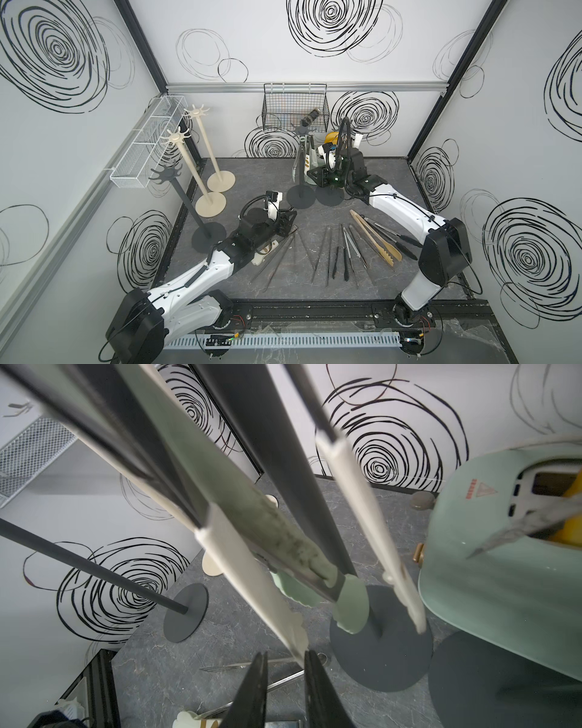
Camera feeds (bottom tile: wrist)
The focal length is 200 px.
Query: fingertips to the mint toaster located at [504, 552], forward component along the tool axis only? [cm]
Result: 7.5 centimetres.
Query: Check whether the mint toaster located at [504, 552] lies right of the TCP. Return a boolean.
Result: True
